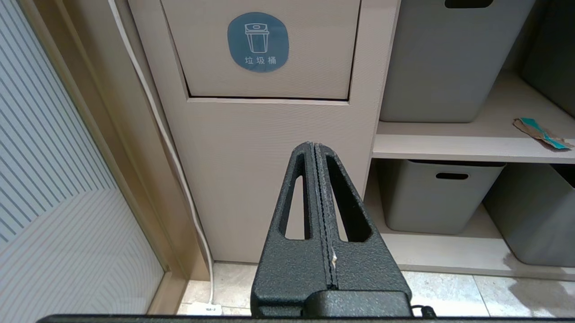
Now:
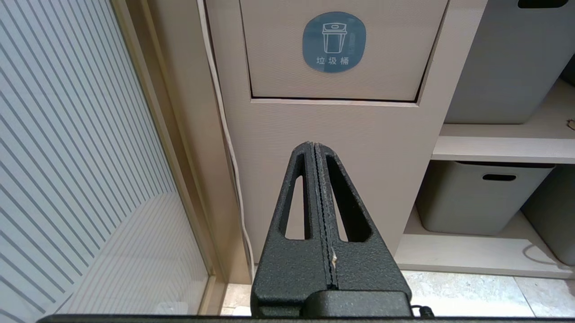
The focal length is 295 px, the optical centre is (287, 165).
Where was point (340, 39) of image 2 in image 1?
[263, 39]
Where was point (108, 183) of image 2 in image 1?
[20, 178]
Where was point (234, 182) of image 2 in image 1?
[180, 180]
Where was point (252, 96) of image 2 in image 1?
[190, 95]
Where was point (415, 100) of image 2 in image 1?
[347, 99]
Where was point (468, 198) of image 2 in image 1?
[425, 197]
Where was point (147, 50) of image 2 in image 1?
[67, 50]
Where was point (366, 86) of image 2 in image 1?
[298, 85]
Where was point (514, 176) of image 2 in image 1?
[466, 175]
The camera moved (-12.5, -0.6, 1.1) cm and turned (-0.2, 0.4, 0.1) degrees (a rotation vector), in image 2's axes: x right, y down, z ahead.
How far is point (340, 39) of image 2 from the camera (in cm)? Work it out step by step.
In image 1: (263, 39)
Lens distortion: small
With the camera's turn undone = (263, 39) rotated by (0.2, -0.4, -0.1) degrees = (261, 38)
Parallax in x = 261 − 340 = -79 px
Pixels from centre = 261 − 287 = -26 px
Depth = (focal length × move right − pixels from centre × move ahead) / parallax = (295 × (-12.5) − (-26) × 1.1) / (-79) = (-3687.5 − (-28.6)) / (-79) = -3658.9 / (-79) = 46.3 cm
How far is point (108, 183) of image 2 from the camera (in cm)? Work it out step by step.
In image 1: (20, 178)
Lens distortion: small
With the camera's turn undone = (20, 178) rotated by (0.2, -0.4, -0.1) degrees = (16, 178)
Parallax in x = 16 − 108 = -92 px
Pixels from centre = 16 − 287 = -271 px
Depth = (focal length × move right − pixels from centre × move ahead) / parallax = (295 × (-12.5) − (-271) × 1.1) / (-92) = (-3687.5 − (-298.1)) / (-92) = -3389.4 / (-92) = 36.8 cm
